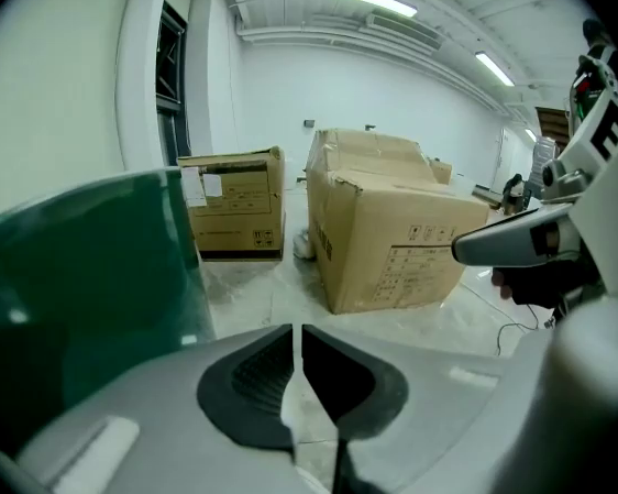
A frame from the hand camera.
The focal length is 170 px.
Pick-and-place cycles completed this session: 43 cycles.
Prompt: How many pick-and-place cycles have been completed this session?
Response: A total of 43 cycles have been completed this session.

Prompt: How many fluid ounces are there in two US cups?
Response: There are 16 US fluid ounces in two US cups.

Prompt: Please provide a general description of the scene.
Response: The photo shows a white-walled indoor room with cardboard boxes on a pale floor and lights on the ceiling. Two black gripper fingers are visible at the bottom centre, a dark green curved surface is on the left, and grey and black mechanical equipment is on the right.

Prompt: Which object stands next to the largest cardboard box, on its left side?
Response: Another cardboard box, with white papers attached to it, stands to the left of the largest one.

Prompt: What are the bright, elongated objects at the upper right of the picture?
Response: They are lit ceiling lights.

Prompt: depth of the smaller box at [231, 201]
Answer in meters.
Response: 0.65

